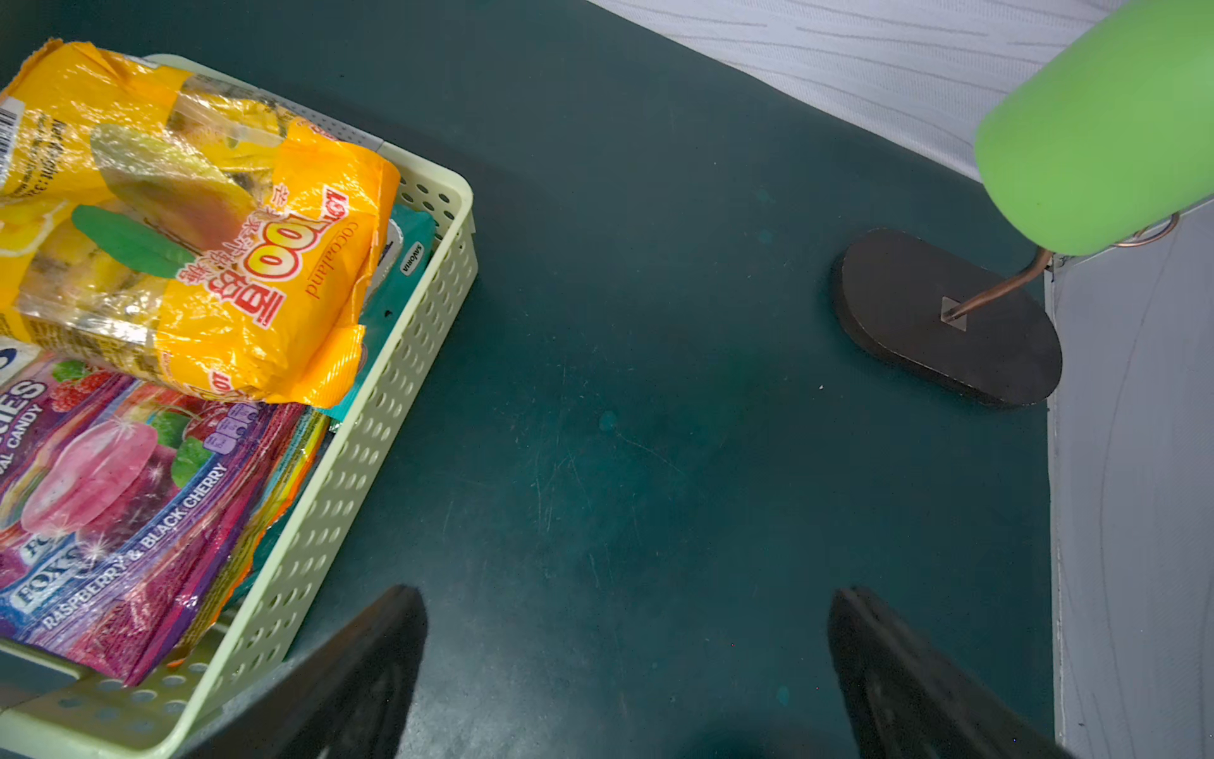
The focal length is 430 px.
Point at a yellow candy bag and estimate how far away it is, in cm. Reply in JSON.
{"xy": [197, 216], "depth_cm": 20.6}
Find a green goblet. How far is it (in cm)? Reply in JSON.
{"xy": [1104, 131], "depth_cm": 17.4}
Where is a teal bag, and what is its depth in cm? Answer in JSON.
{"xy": [409, 241], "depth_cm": 28.4}
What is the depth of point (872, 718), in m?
0.077
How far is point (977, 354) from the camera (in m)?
0.388
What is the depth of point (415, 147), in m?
0.369
